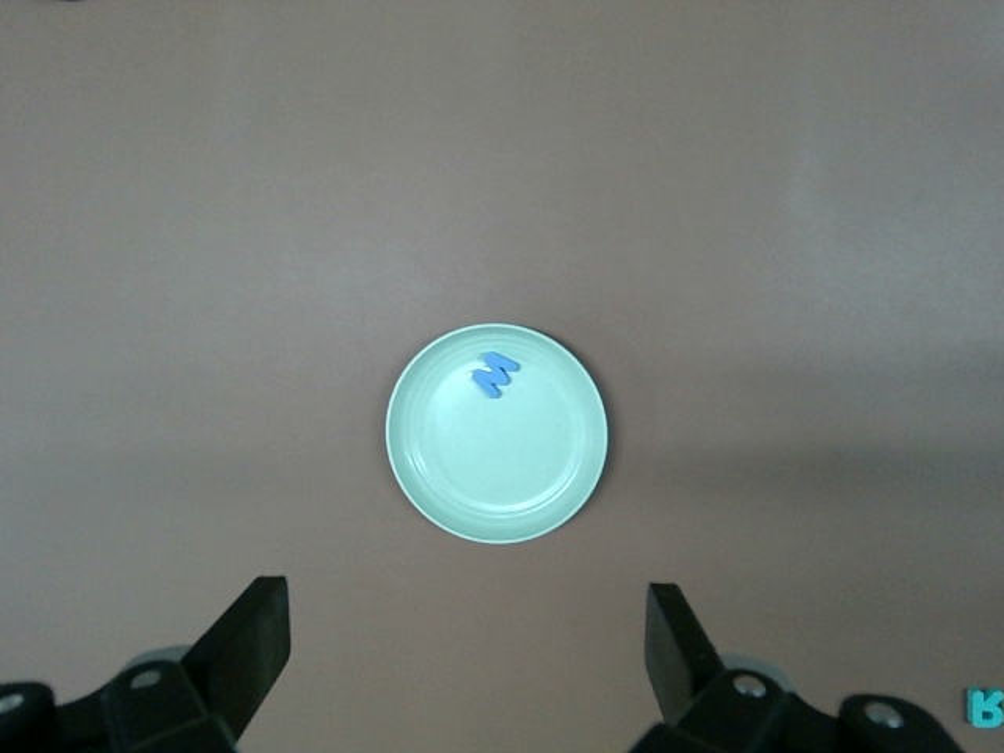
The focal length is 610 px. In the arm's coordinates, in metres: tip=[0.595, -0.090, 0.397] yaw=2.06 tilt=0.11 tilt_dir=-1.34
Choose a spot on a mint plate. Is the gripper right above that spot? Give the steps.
Mint plate: at (498, 433)
Where the gripper would land: (541, 424)
Offset right in the image ~ -0.040 m
Offset up in the image ~ -0.008 m
Image right, in the arm's axes = (cos(yaw), sin(yaw)) = (cos(2.06), sin(2.06)) = (-0.470, 0.883)
Image up, in the arm's axes = (-sin(yaw), cos(yaw)) = (-0.883, -0.470)
Move = offset right * image right + offset up * image up = -0.040 * (-0.470, 0.883) + (-0.008) * (-0.883, -0.470) = (0.026, -0.032) m
Target = tip + move = (0.595, -0.090) + (0.026, -0.032) = (0.621, -0.122) m
Distance to move = sqrt(0.026**2 + (-0.032)**2) = 0.041 m
Lined up (within 0.02 m)? 0.041 >= 0.02, so no
